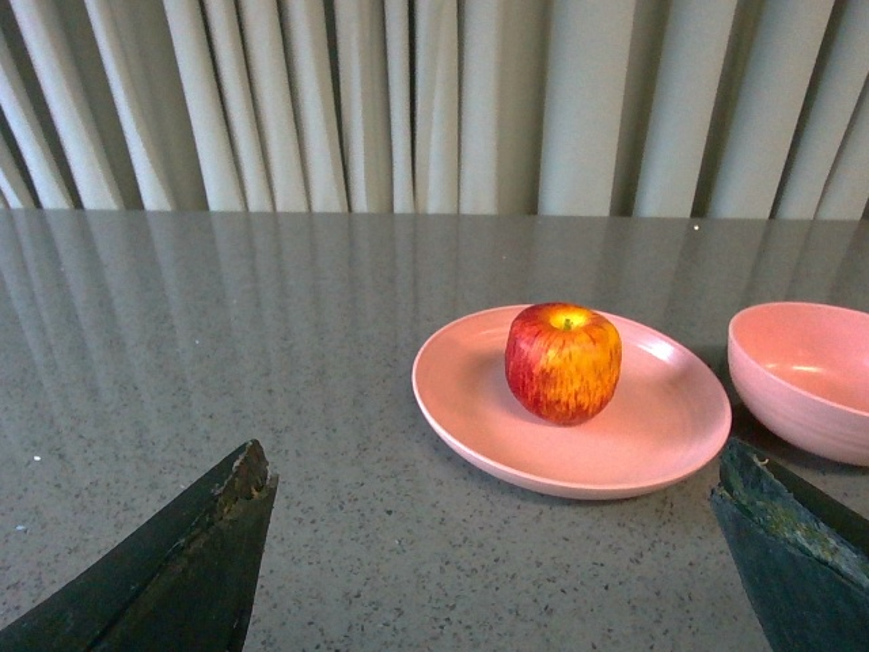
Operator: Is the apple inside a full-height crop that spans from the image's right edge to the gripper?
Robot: Yes.
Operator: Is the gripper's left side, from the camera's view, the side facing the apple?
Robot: No.
